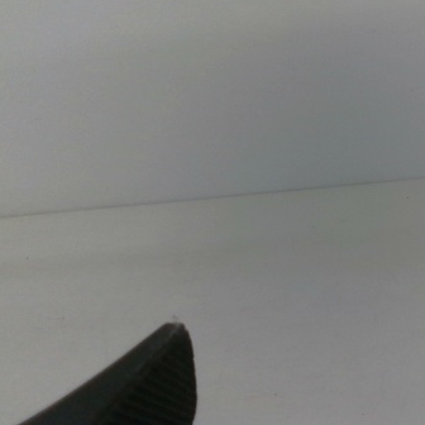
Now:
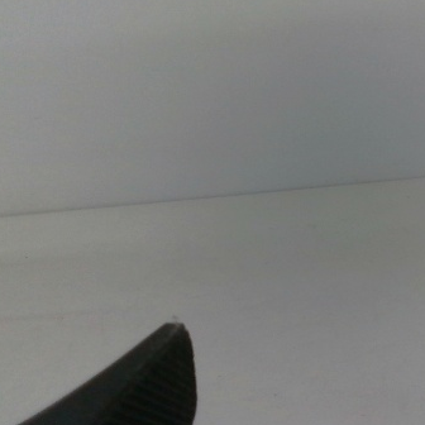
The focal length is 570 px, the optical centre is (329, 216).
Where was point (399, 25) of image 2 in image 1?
[397, 27]
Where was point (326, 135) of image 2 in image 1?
[326, 137]
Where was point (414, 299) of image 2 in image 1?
[413, 299]
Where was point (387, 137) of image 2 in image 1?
[386, 138]
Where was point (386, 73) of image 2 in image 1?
[385, 75]
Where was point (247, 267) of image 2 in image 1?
[247, 268]
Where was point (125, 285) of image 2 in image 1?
[126, 285]
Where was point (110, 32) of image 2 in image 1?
[110, 34]
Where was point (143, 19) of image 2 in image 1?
[143, 21]
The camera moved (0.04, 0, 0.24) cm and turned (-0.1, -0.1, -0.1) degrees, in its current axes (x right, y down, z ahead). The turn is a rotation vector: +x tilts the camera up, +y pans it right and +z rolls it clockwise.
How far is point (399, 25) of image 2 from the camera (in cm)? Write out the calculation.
Match in image 1: (397, 27)
Lens distortion: small
Corrected for the turn = (397, 27) rotated by (0.1, 0.1, 0.1) degrees = (398, 26)
Parallax in x = 398 - 399 = -1 px, too small to triangulate
Depth: about 56.9 cm
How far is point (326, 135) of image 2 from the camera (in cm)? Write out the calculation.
Match in image 1: (326, 137)
Lens distortion: small
Corrected for the turn = (326, 137) rotated by (0.1, 0.1, 0.1) degrees = (327, 136)
Parallax in x = 327 - 326 = 1 px, too small to triangulate
Depth: about 62.4 cm
